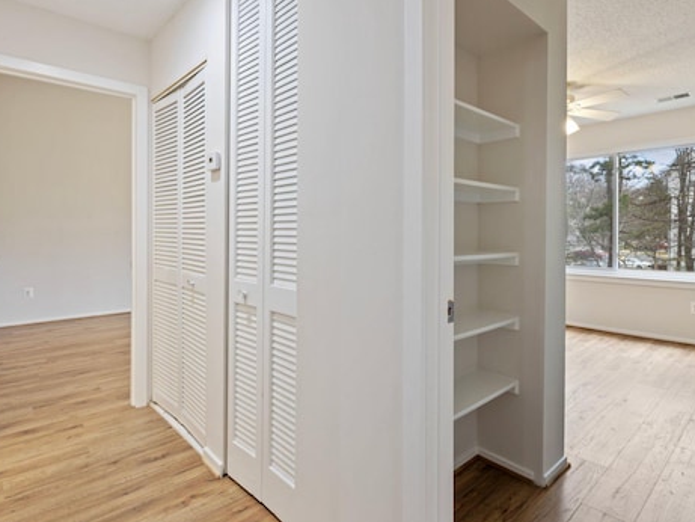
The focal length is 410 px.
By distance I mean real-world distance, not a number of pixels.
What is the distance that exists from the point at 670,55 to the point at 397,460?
142 inches

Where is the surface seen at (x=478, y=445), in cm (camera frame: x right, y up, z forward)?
(72, -100, 221)

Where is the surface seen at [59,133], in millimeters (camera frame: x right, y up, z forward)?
(-3651, 1657, 5564)

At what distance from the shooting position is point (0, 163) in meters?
5.24

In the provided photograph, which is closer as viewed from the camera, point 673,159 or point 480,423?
point 480,423

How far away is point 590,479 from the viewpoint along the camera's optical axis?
195cm

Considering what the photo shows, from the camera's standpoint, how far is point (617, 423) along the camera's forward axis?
2.48 meters

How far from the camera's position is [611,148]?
4.53m

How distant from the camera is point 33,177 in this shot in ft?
17.9

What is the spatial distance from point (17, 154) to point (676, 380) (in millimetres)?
7361

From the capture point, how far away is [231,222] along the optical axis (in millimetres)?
2063

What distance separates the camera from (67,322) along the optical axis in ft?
18.3

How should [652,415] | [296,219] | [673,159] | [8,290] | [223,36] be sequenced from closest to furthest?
[296,219] → [223,36] → [652,415] → [673,159] → [8,290]

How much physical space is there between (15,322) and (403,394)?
593 centimetres

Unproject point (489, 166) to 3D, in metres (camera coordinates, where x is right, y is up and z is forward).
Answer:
(0.76, 0.51, 2.09)

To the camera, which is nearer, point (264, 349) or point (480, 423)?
point (264, 349)

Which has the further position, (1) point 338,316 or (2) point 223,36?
(2) point 223,36

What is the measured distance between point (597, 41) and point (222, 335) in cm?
318

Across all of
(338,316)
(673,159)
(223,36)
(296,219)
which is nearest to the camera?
(338,316)

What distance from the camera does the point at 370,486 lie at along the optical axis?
1.26 m

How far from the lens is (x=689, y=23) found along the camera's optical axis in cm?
239

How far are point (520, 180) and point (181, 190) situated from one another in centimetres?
196

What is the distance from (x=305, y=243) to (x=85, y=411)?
237cm
